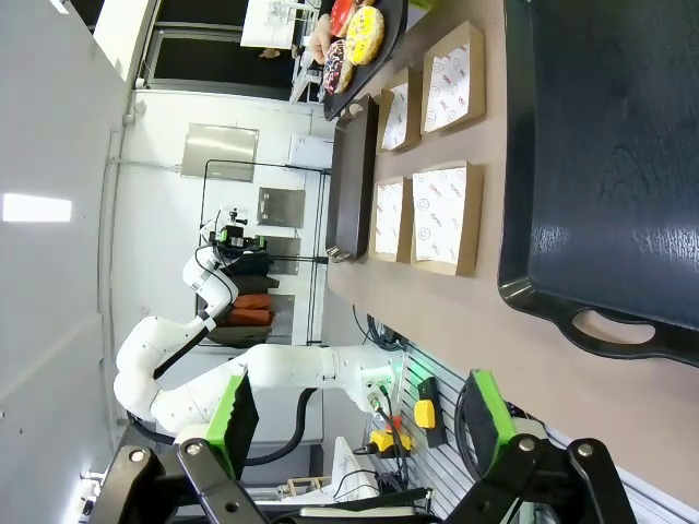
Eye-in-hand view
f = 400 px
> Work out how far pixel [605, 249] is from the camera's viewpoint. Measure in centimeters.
Around 29.0 centimeters.
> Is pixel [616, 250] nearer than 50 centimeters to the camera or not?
Yes.
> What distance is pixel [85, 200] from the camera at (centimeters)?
Around 296.0 centimeters.
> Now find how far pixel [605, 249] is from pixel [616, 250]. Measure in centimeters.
Around 1.2 centimeters.
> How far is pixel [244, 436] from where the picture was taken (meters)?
Around 0.132 meters.
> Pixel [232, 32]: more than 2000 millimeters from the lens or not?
Yes.
